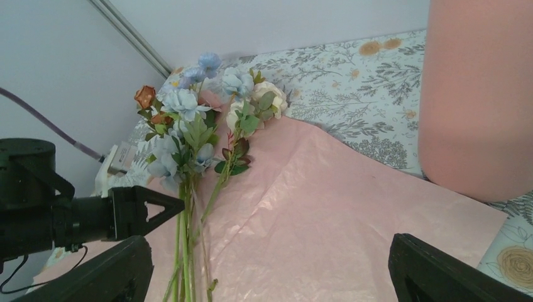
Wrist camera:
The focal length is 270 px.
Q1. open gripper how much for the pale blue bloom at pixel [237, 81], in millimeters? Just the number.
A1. 55

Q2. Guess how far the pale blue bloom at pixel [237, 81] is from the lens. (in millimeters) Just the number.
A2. 470

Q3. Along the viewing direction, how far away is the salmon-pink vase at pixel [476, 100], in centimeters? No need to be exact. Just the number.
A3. 20

